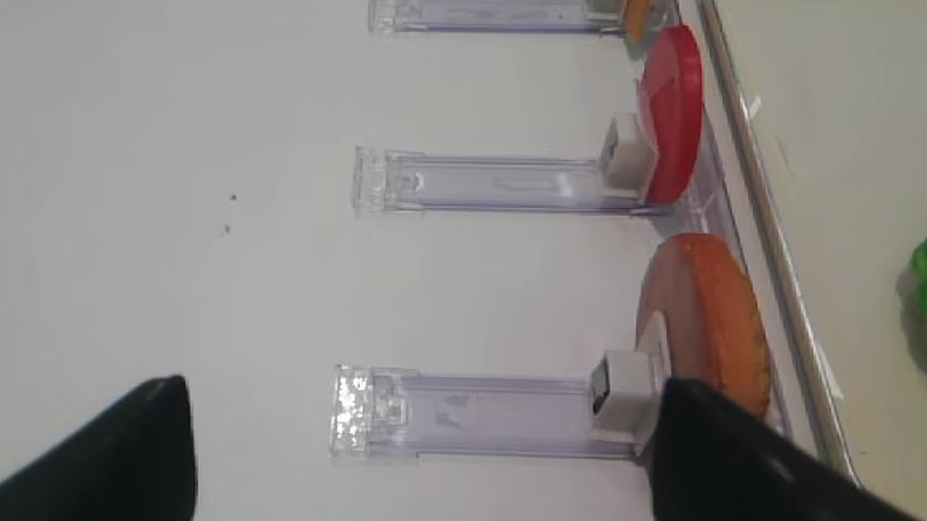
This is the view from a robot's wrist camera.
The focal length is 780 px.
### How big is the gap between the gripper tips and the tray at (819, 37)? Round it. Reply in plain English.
The Euclidean distance from the gripper fingertips to the tray at (819, 37) is 0.42 m.

